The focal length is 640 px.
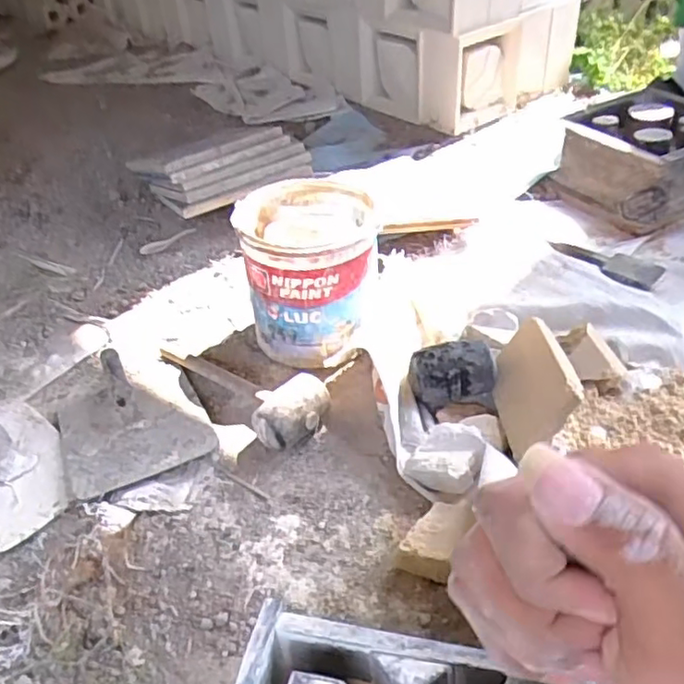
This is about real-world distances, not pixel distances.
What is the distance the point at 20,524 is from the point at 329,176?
2.393 feet

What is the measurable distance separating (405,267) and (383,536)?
435 millimetres

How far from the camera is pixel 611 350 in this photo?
31.23 inches

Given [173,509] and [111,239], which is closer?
[173,509]

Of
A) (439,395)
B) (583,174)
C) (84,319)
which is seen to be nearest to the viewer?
(439,395)

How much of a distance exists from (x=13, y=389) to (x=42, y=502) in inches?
9.55

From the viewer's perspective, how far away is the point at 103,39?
220.2cm

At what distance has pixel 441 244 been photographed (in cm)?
102.1

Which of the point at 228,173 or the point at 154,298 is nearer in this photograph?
the point at 154,298

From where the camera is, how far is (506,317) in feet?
2.84

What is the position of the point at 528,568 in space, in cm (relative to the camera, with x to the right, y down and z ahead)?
(5.0, 6.1, 17.4)

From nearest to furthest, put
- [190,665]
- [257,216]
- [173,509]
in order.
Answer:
1. [190,665]
2. [173,509]
3. [257,216]

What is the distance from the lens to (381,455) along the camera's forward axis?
2.437 ft

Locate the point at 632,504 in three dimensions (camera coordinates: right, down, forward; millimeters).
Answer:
(72, 40, 160)

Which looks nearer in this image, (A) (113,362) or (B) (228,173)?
(A) (113,362)

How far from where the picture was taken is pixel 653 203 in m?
1.04

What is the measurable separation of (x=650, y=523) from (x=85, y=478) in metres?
0.68

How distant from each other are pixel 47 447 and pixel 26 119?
4.036 feet

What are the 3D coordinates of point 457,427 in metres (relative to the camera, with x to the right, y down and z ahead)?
(0.124, 0.092, 0.693)

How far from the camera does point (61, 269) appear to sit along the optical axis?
3.625 feet

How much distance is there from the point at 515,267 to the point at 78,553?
694 mm

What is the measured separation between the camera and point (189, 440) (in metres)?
0.76

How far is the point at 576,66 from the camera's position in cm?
152.5
